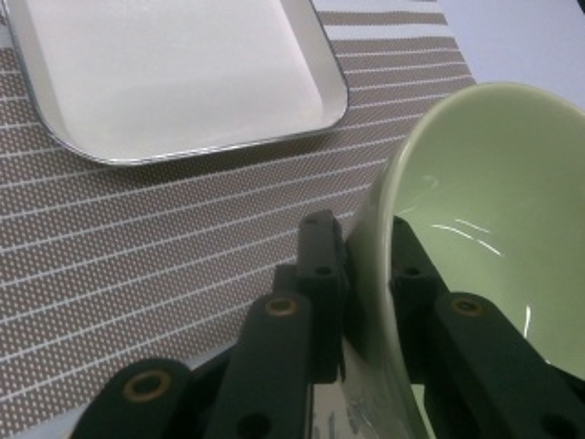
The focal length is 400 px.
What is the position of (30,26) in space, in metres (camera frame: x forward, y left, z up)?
(0.183, 0.118, 0.087)

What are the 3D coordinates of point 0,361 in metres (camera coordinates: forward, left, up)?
(0.143, 0.101, -0.049)

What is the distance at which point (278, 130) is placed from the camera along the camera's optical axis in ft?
0.718

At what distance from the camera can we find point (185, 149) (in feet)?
0.634

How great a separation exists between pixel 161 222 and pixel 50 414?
0.265 ft

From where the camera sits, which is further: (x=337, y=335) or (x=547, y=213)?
(x=547, y=213)

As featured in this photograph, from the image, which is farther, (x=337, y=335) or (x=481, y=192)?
(x=481, y=192)

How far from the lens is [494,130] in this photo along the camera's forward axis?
0.115 m

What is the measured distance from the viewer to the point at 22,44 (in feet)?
0.585

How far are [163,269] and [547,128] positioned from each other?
15.1 centimetres

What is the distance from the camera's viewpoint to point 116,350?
0.157 meters

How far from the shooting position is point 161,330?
165mm

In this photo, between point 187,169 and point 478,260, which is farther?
point 187,169

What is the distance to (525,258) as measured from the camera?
0.463 ft

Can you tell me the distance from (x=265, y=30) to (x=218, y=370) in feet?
0.721

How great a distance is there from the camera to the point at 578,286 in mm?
127

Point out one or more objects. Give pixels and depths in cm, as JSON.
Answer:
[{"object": "white dish", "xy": [172, 75], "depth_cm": 20.4}, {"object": "placemat", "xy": [63, 256], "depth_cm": 16.0}]

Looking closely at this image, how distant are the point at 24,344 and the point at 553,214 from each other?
7.48 inches
